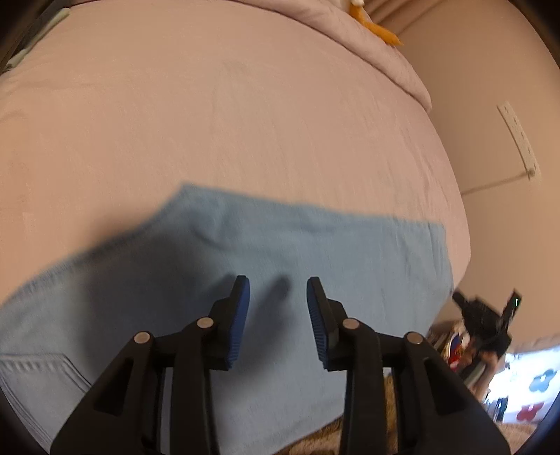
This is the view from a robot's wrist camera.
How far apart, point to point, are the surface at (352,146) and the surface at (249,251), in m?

0.191 m

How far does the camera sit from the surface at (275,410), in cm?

11.4 cm

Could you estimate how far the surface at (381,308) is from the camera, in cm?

18.8 cm

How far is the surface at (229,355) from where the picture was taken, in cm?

6.2 cm

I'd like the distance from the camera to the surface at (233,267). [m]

0.130 m

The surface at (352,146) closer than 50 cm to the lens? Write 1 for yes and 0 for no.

1

